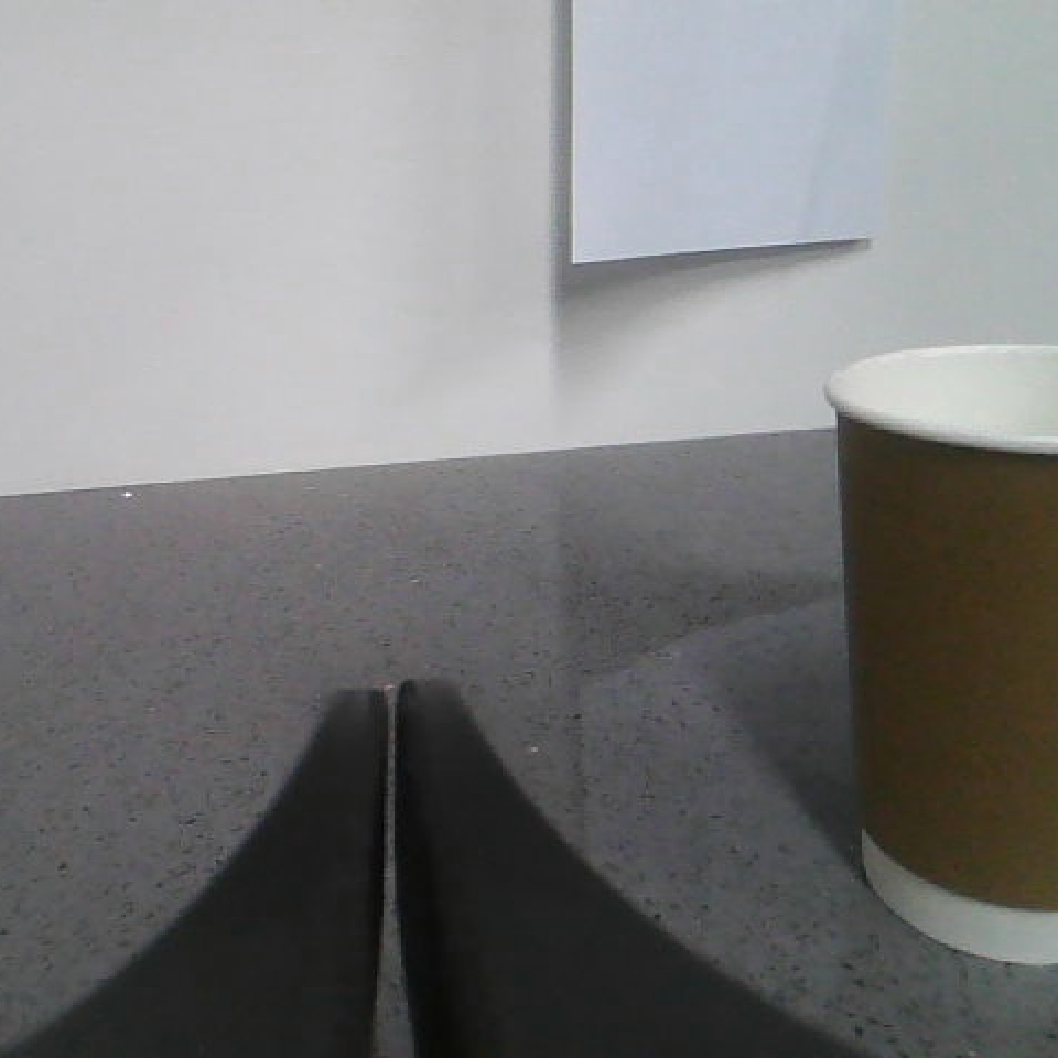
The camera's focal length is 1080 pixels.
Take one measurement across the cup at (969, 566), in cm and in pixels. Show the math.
Real span ≈ 14.6 cm
Opposite edges: (969, 347), (969, 951)
Apparent span = 951 − 347 = 604 px
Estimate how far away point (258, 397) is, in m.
0.65
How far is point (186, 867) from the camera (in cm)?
30.3
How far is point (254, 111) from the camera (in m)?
0.60
